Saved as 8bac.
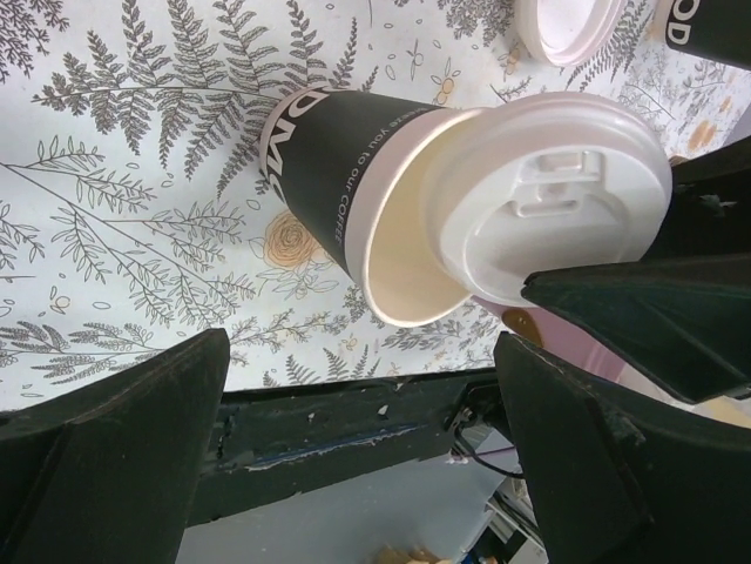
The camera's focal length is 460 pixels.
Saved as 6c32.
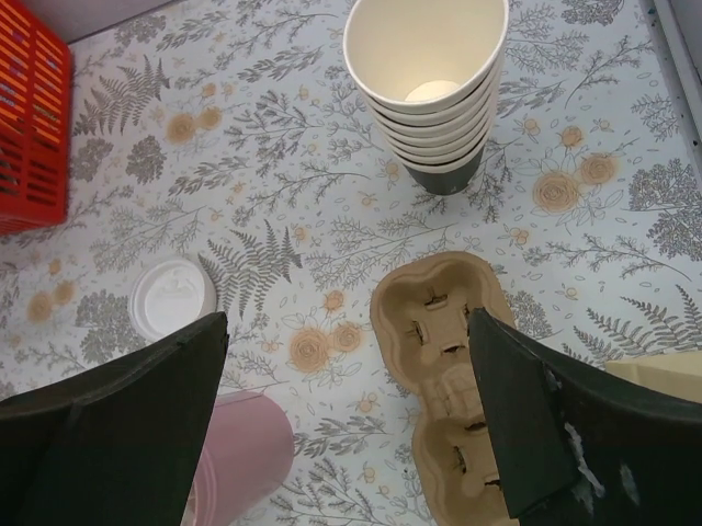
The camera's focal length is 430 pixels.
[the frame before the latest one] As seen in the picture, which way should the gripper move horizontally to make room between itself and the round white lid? left
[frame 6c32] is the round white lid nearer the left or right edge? left
